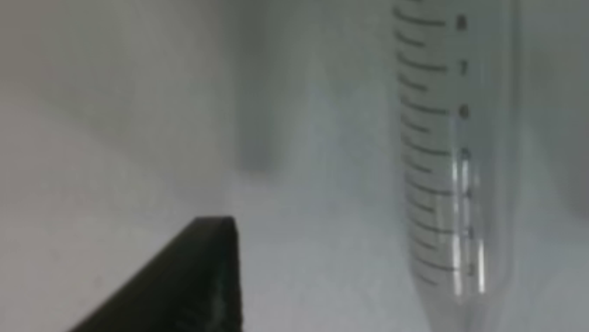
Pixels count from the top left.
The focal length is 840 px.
Prompt: In this image, how far are the gripper's fingertips from the test tube at pixel (443, 72)? Answer in centimetres.
Response: roughly 3.1 centimetres

